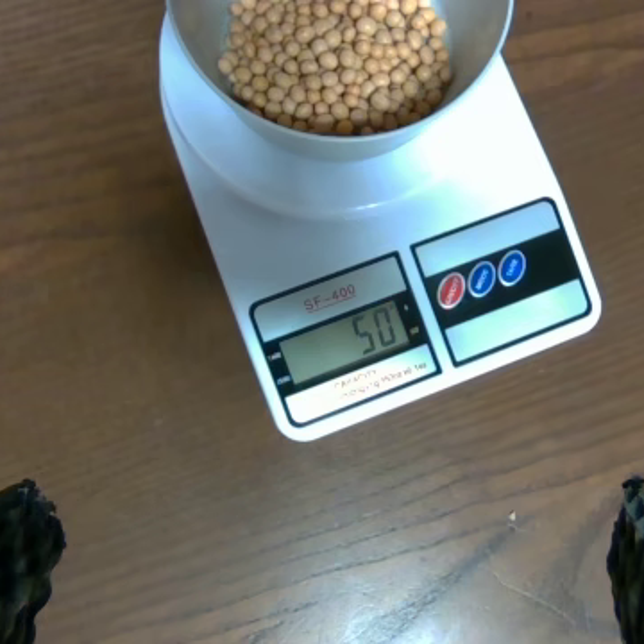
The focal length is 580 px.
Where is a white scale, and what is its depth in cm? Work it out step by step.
Position in the image: (403, 267)
Edge pixels: (209, 241), (530, 124)
Apparent span = √((530 − 209)² + (241 − 124)²) = 342 px
Physical span ≈ 15.2 cm
Distance from the camera = focal length × physical span / apparent span = 580 × 15.2 / 342 = 25.8 cm
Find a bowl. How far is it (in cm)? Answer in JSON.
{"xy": [324, 145], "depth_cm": 19.8}
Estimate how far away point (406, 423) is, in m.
0.263
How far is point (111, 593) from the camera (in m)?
0.243
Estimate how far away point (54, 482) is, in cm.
24.7
